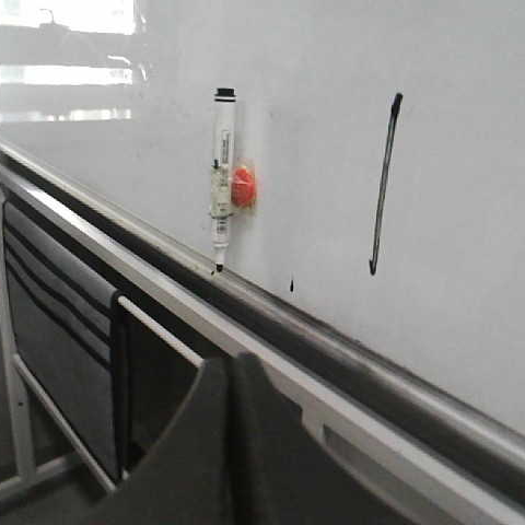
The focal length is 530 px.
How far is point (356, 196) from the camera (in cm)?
31.8
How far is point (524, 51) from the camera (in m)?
0.234
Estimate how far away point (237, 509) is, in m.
0.086
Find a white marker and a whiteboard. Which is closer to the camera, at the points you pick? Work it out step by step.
White marker: at (224, 108), depth ≈ 36.8 cm
Whiteboard: at (470, 303), depth ≈ 27.4 cm
Compare the depths: 27.4 < 36.8
Answer: whiteboard
